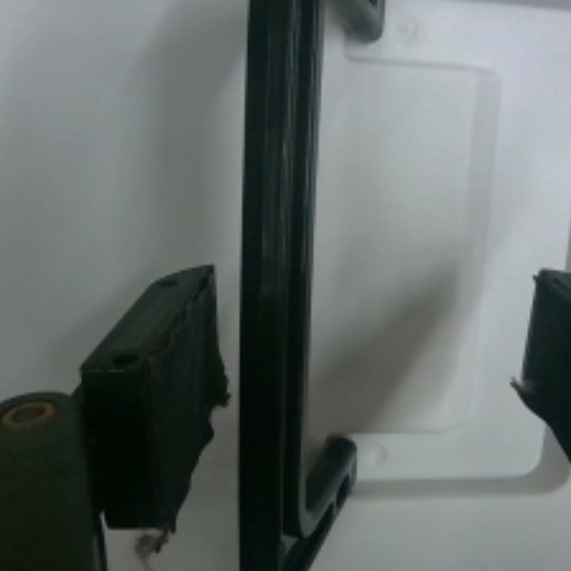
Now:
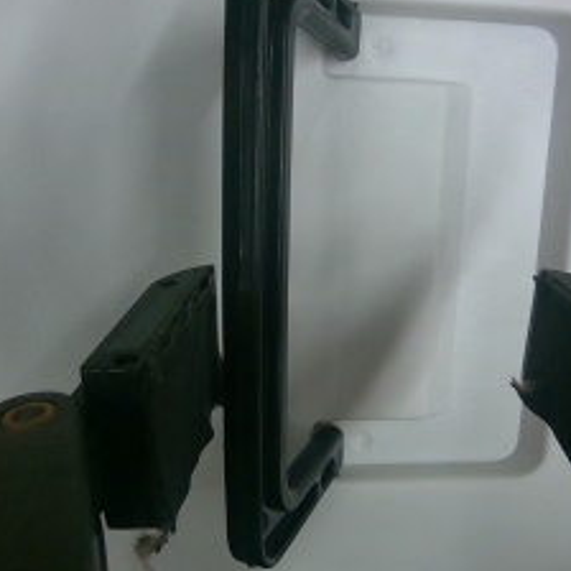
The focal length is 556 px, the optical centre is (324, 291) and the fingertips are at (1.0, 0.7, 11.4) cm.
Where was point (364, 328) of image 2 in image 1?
[384, 338]
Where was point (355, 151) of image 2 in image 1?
[376, 143]
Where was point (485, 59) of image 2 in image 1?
[517, 46]
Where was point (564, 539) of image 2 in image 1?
out of view
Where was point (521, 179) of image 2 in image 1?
[552, 178]
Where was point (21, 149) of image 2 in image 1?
[9, 134]
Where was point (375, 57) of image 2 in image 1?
[400, 40]
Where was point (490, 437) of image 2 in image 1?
[512, 451]
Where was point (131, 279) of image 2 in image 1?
[129, 280]
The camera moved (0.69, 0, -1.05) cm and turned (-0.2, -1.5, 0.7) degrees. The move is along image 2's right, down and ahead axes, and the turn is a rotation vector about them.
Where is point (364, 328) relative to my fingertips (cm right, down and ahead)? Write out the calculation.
Same point in image 1: (384, 338)
Lens distortion: small
Without the rotation = (384, 338) rotated by (0.2, 1.5, -0.7) degrees = (399, 335)
Shift in x = 399 - 364 = 35 px
Pixels from centre = 399 - 324 = 75 px
Depth = (focal length * move right - pixels from centre * move ahead) / shift = (556 * 0.69 - 75 * (-1.05)) / 35 = (383.64 - (-78.75)) / 35 = 462.39 / 35 = 13.2 cm
Right of the camera = (x - centre x) * depth / focal length = (364 - 324) * 13.2 / 556 = 0.9 cm
Down from the camera = (y - centre y) * depth / focal length = (328 - 291) * 13.2 / 556 = 0.9 cm
From the fingertips = (right, down, depth) - fingertips = (0.9, 0.9, 13.2) - (1.0, 0.7, 11.4) = (-0.1, 0.2, 1.8) cm
Between the fingers? no
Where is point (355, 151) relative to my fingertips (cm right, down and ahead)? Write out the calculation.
Same point in image 1: (376, 143)
Lens distortion: small
Without the rotation = (376, 143) rotated by (0.2, 1.5, -0.7) degrees = (389, 140)
Shift in x = 389 - 355 = 34 px
Pixels from centre = 389 - 324 = 65 px
Depth = (focal length * move right - pixels from centre * move ahead) / shift = (556 * 0.69 - 65 * (-1.05)) / 34 = (383.64 - (-68.25)) / 34 = 451.89 / 34 = 13.3 cm
Right of the camera = (x - centre x) * depth / focal length = (355 - 324) * 13.3 / 556 = 0.7 cm
Down from the camera = (y - centre y) * depth / focal length = (151 - 291) * 13.3 / 556 = -3.3 cm
From the fingertips = (right, down, depth) - fingertips = (0.7, -3.3, 13.3) - (1.0, 0.7, 11.4) = (-0.3, -4.0, 1.9) cm
Between the fingers? no
